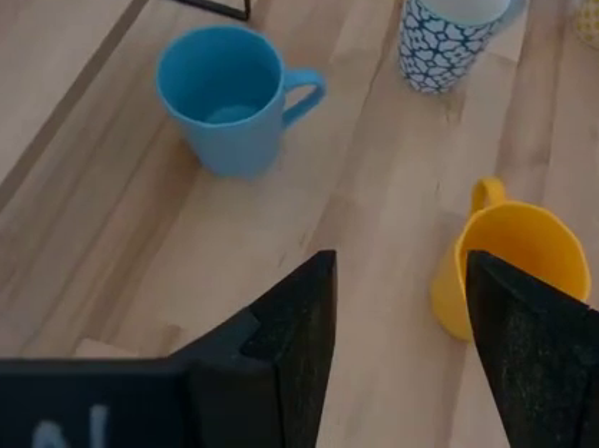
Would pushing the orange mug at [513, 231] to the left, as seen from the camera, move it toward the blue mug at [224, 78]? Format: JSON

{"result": "yes"}

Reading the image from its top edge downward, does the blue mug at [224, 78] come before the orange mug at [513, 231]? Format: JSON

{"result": "yes"}

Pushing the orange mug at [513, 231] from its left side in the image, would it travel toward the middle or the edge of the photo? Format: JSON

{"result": "the edge"}

